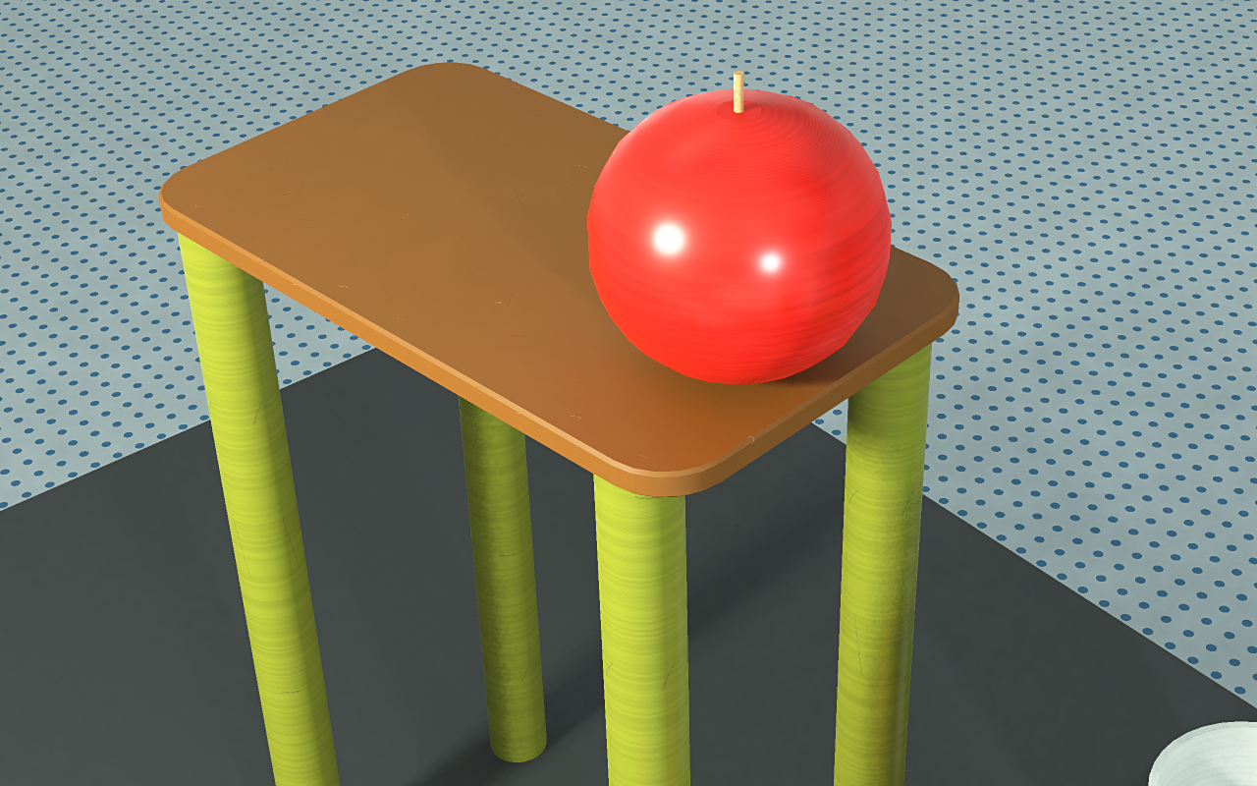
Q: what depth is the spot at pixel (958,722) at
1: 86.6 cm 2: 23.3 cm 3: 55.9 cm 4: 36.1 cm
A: 1
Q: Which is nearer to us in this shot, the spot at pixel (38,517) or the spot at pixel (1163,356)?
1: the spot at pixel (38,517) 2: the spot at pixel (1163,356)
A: 1
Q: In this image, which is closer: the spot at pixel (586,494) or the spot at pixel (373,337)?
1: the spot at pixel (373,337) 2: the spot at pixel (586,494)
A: 1
